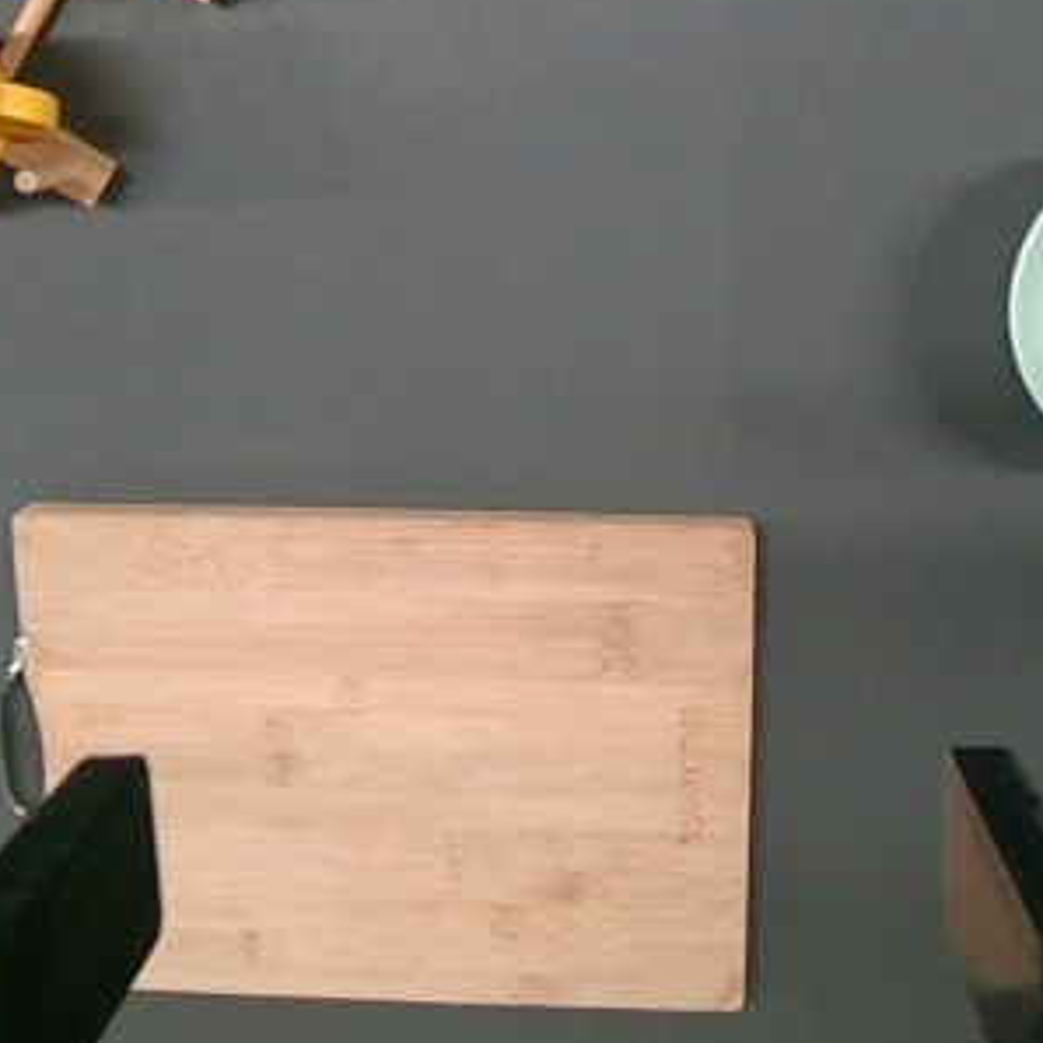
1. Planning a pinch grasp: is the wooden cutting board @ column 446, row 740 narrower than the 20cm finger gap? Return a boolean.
false
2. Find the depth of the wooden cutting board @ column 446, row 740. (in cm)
approx. 61.3cm
